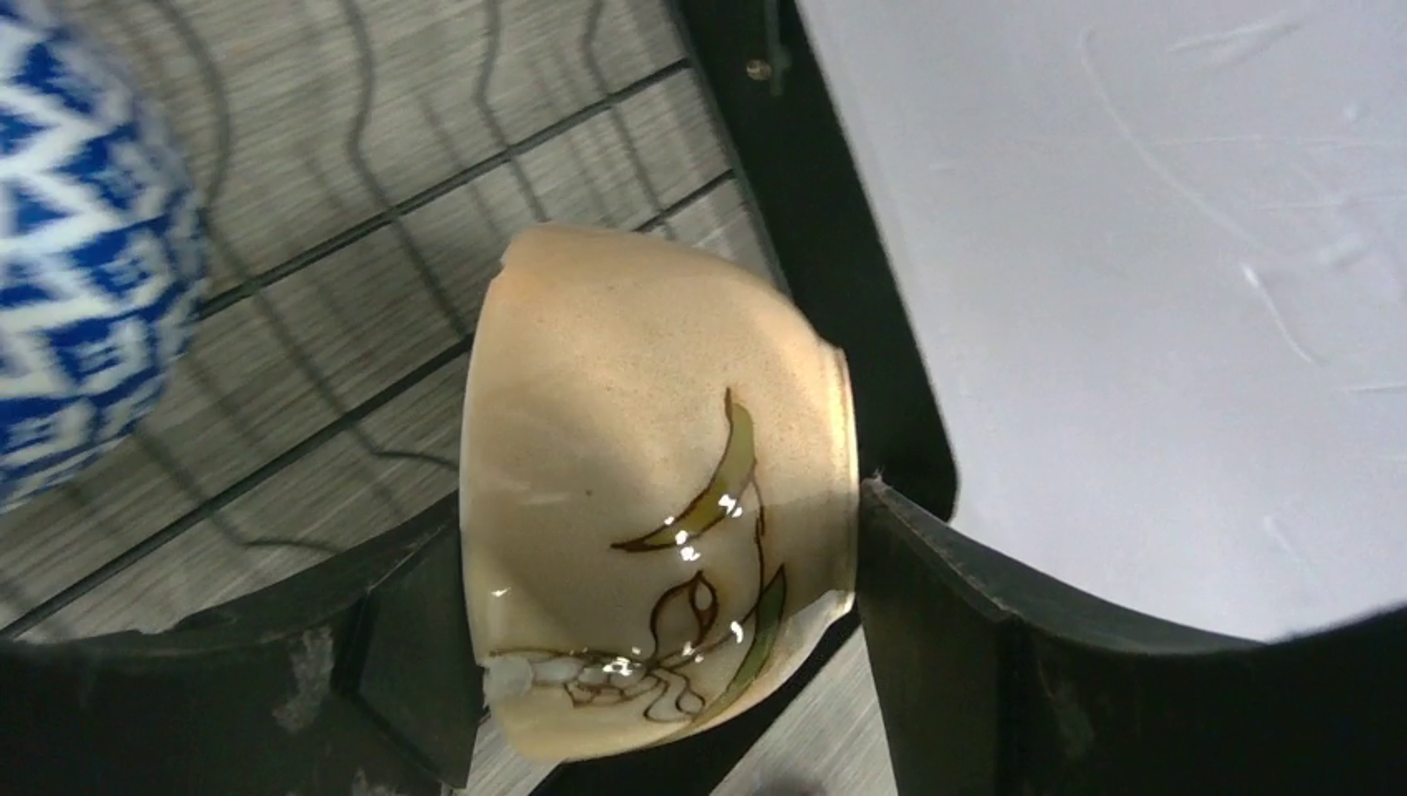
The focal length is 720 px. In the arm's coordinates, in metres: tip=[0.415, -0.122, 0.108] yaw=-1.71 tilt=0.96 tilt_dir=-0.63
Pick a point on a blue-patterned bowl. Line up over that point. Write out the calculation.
Blue-patterned bowl: at (100, 203)
Spot straight below the gripper: (680, 493)
Offset right in the picture ≈ -0.094 m
Offset up in the picture ≈ 0.054 m
Picture right, in the arm's axes = (cos(yaw), sin(yaw)) = (cos(-1.71), sin(-1.71)) = (-0.139, -0.990)
Picture up, in the arm's axes = (-sin(yaw), cos(yaw)) = (0.990, -0.139)
Move = offset right * picture right + offset up * picture up = -0.094 * (-0.139, -0.990) + 0.054 * (0.990, -0.139) = (0.067, 0.086) m
Goal = tip + move = (0.415, -0.122) + (0.067, 0.086) = (0.482, -0.036) m
Distance to move = sqrt(0.067^2 + 0.086^2) = 0.109 m
Lined up before the move (within 0.02 m)? 0.109 >= 0.02, so no
